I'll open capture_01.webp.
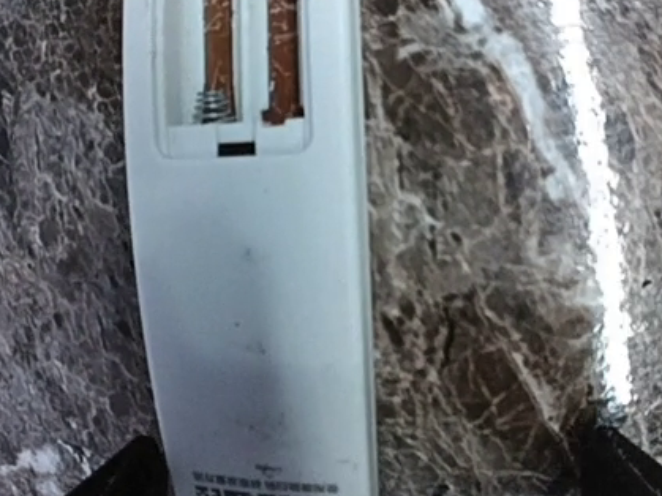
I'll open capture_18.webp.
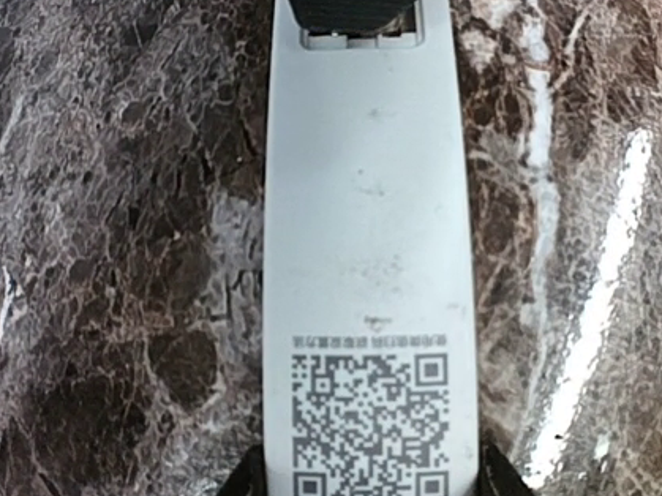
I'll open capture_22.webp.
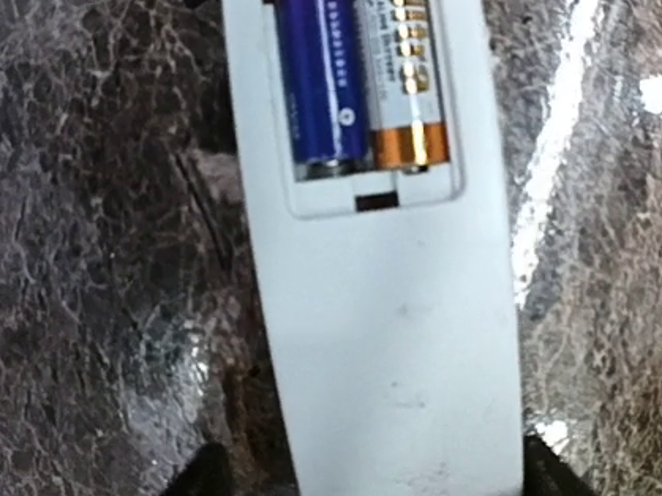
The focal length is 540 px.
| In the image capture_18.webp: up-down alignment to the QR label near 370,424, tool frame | 1.9 cm up |
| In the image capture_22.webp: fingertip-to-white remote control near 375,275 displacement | 0.1 cm to the left / 4.5 cm up / 0.1 cm back |
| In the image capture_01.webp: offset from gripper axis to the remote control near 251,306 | 1.8 cm to the left / 4.0 cm up |
